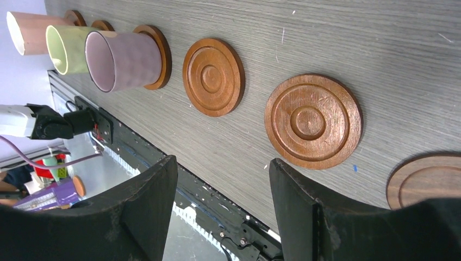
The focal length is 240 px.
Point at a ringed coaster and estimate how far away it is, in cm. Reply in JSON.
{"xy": [426, 179], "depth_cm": 21.2}
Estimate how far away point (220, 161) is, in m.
0.386
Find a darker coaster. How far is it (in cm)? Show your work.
Position in the image: (312, 118)
Edges: (265, 121), (361, 121)
Span in the image = 361 - 265 = 96 px
Physical span: about 10.7 cm
Depth = focal length * physical span / span in the image = 240 * 10.7 / 96 = 26.8 cm
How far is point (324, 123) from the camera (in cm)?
25.3
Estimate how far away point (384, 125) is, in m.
0.225
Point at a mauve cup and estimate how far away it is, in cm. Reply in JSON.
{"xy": [124, 58], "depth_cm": 33.2}
